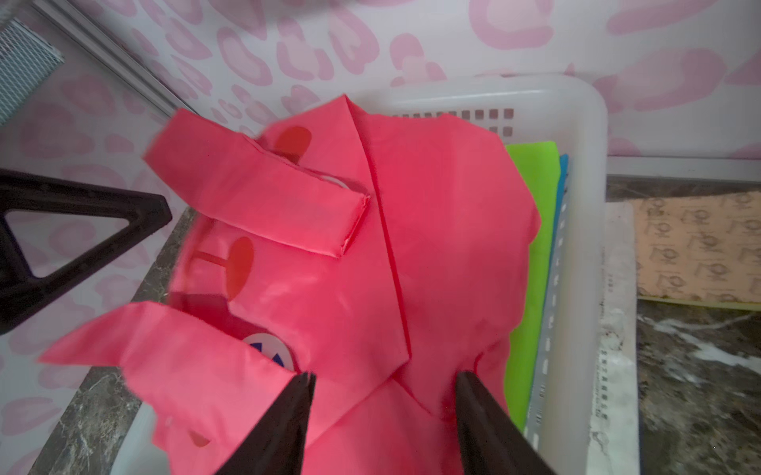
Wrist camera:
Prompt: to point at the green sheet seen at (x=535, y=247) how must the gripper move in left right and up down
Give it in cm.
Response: right: 8.1 centimetres; up: 2.2 centimetres

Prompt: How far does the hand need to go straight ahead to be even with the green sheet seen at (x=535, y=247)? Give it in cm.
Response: 5.9 centimetres

